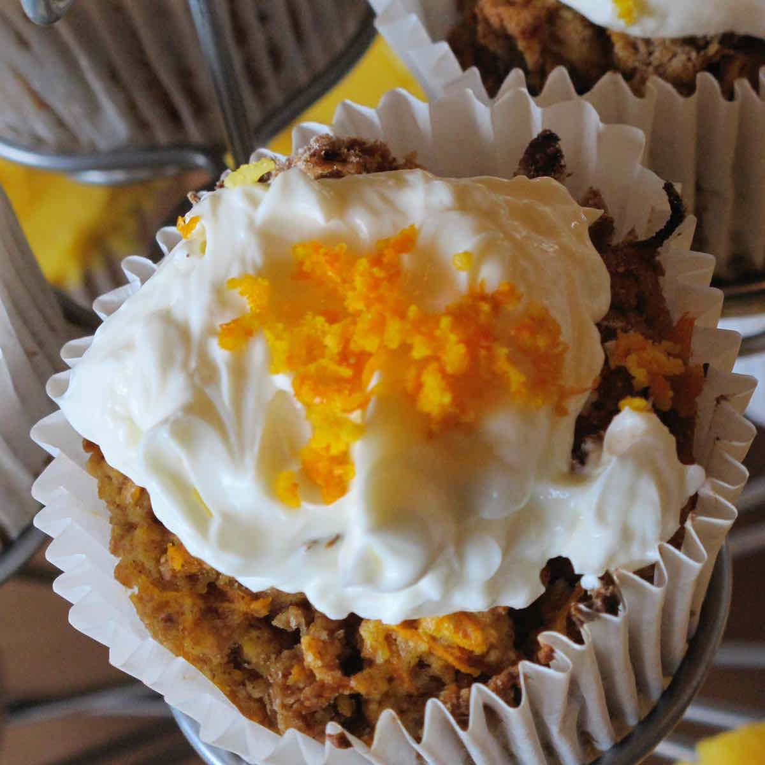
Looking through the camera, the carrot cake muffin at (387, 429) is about 5 inches away.
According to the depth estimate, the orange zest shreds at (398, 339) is 5 inches from the camera.
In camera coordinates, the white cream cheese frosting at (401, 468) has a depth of 5 inches.
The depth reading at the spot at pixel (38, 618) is 8 inches.
